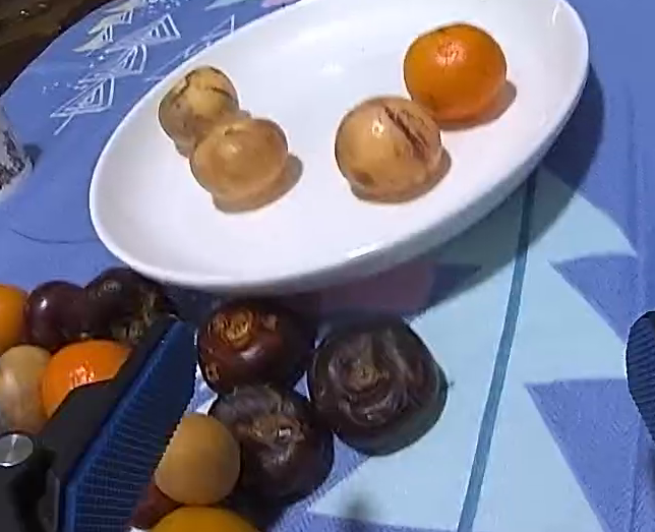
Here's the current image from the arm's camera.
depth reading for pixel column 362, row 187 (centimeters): 25.7
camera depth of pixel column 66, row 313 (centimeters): 25.5
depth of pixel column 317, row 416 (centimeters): 19.8
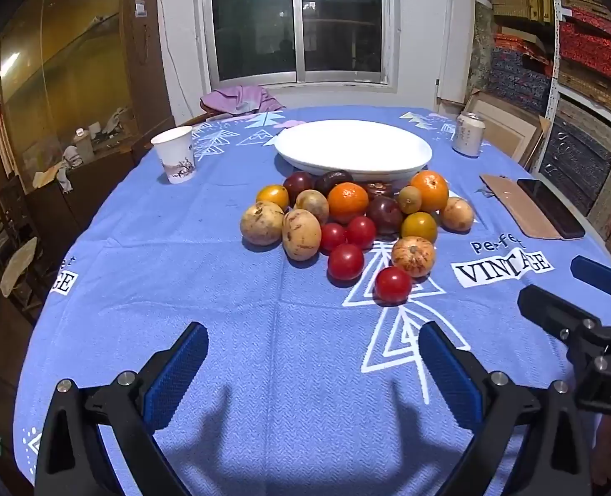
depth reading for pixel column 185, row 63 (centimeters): 107.8
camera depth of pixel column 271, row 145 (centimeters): 47.8
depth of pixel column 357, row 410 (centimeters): 13.6
